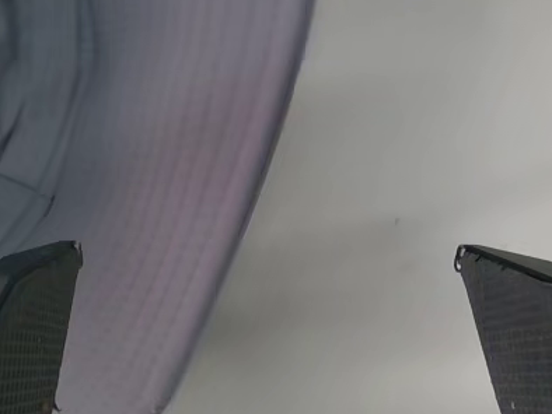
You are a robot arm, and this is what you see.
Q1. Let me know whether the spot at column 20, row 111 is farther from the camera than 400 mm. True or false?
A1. False.

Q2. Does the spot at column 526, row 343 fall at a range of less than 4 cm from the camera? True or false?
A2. False.

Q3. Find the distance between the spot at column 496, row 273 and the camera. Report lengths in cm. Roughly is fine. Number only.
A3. 9

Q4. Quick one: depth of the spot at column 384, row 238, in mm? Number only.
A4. 175

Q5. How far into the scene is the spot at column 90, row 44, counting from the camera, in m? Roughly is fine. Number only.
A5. 0.18

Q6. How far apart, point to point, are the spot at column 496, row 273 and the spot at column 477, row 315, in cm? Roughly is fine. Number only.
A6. 1

